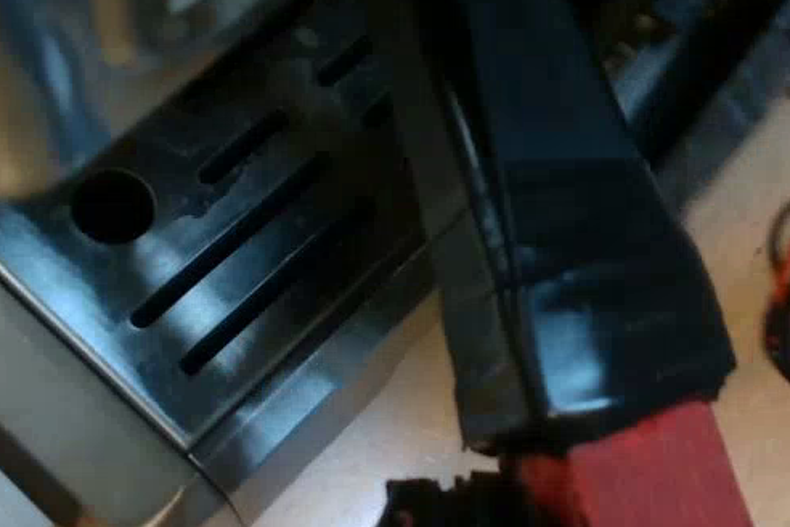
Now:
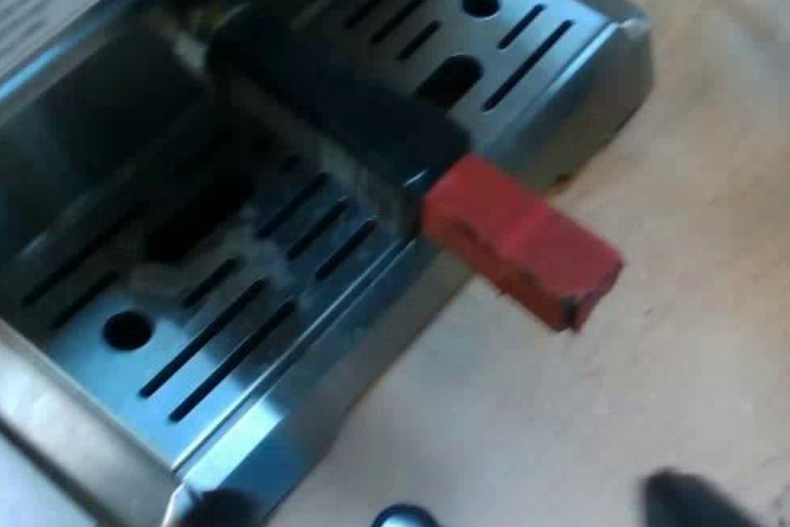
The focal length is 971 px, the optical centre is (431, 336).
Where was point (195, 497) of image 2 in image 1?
[216, 493]
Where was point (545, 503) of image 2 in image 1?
hidden
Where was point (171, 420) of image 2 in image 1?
[181, 369]
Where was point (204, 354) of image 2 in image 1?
[235, 266]
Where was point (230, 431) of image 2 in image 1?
[272, 396]
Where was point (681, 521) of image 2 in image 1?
on the gripper
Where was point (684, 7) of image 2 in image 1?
out of view
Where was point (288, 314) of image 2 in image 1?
[360, 218]
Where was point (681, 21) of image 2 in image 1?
out of view
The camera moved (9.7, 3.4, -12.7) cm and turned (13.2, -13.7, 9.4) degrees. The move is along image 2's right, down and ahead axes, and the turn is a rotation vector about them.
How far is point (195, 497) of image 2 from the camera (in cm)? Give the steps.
Same point in image 1: (216, 493)
Lens distortion: small
With the camera's turn undone = (216, 493) rotated by (-13.2, 13.7, -9.4) degrees = (494, 746)
Disparity in x = 494 - 195 = 299 px
Pixels from centre = 494 - 431 = 63 px
Depth = (focal length * move right - pixels from centre * move ahead) / disparity = (971 * 9.7 - 63 * (-12.7)) / 299 = (9418.7 - (-800.1)) / 299 = 10218.8 / 299 = 34.2 cm
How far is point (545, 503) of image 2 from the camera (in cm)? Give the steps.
Same point in image 1: hidden, so can't triangulate
Depth ~ 39.6 cm
